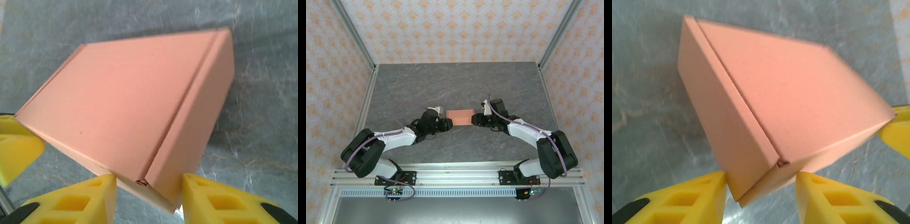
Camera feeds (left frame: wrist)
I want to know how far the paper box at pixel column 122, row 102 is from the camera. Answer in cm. approx. 11.1 cm
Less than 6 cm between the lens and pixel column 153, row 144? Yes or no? no
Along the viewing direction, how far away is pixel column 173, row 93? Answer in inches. approx. 3.9 in
